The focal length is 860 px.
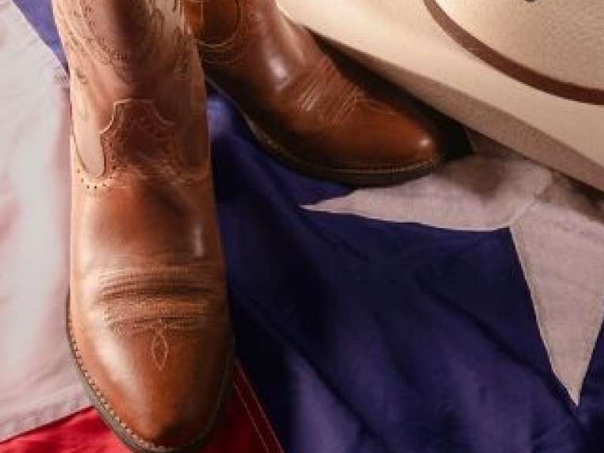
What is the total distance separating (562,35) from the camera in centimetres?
85

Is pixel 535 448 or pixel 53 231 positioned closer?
pixel 535 448

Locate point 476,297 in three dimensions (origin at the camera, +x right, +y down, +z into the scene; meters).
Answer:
(0.17, 0.07, 0.82)

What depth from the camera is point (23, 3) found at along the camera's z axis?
116 cm

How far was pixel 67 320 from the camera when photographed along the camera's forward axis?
78cm

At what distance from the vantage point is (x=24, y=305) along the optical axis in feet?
2.65

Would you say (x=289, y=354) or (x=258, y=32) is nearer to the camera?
(x=289, y=354)

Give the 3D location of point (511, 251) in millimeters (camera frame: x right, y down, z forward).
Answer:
(212, 25, 856)

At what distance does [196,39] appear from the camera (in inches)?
37.2

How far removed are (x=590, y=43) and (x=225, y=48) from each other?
0.38 meters

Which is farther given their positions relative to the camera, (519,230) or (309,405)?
(519,230)

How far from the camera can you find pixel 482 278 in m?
0.83

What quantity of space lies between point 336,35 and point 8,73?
1.29 ft

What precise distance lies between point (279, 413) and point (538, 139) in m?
0.38

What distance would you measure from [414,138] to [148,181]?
300mm

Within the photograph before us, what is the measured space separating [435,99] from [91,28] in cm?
38

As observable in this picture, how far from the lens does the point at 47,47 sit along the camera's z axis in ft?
3.53

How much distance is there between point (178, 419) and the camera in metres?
0.69

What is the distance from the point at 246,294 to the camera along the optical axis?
82cm

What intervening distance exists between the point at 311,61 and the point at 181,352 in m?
0.38

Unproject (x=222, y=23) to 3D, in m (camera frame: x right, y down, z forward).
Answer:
(-0.08, -0.21, 0.92)
